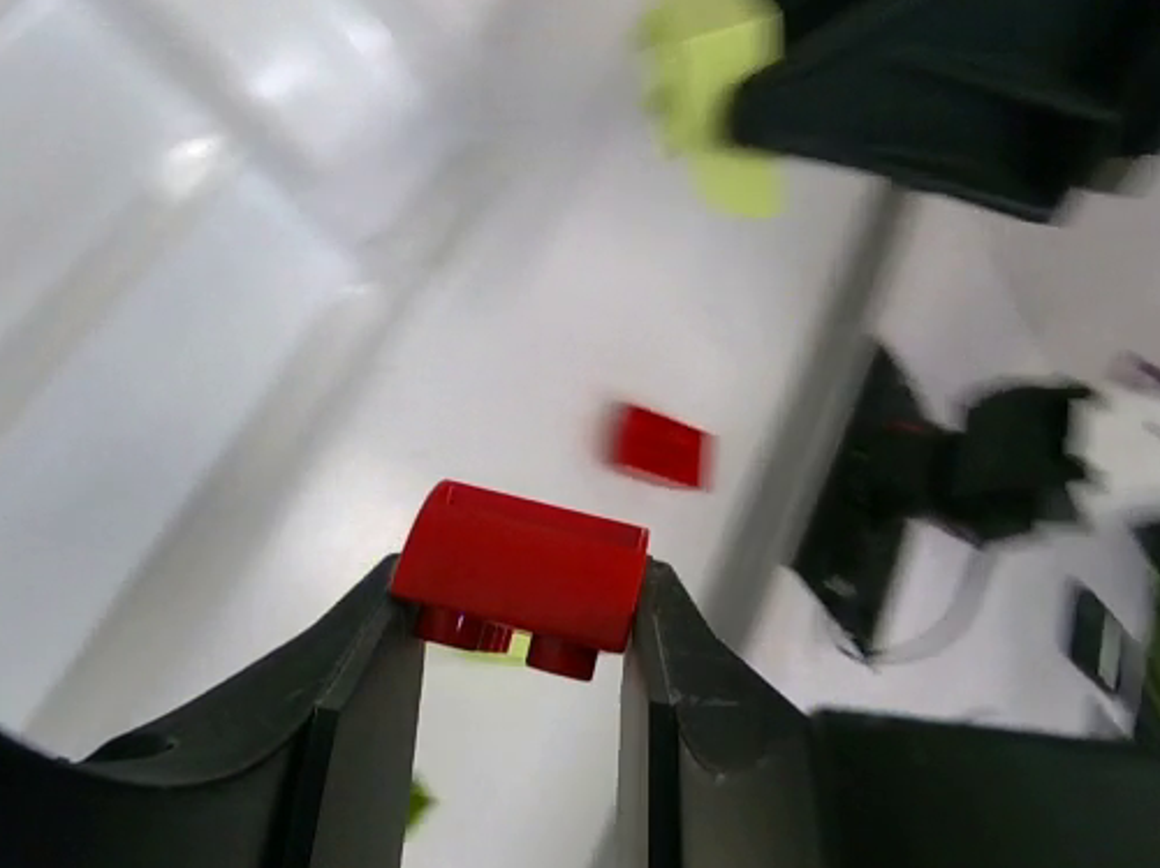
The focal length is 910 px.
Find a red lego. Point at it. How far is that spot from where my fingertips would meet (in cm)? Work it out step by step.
Where the fingertips would meet: at (502, 582), depth: about 14.9 cm
Red lego: at (522, 575), depth: about 12.2 cm
Ahead = object depth - fingertip depth = 12.2 - 14.9 = -2.7 cm
Right of the fingertips: about 0.4 cm
Down from the fingertips: about -0.4 cm
Straight-line distance = sqrt(ahead^2 + right^2 + down^2) = sqrt((-2.7)^2 + 0.4^2 + (-0.4)^2) = 2.8 cm
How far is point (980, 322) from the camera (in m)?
0.75
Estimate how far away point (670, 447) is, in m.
0.47
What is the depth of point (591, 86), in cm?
47.7
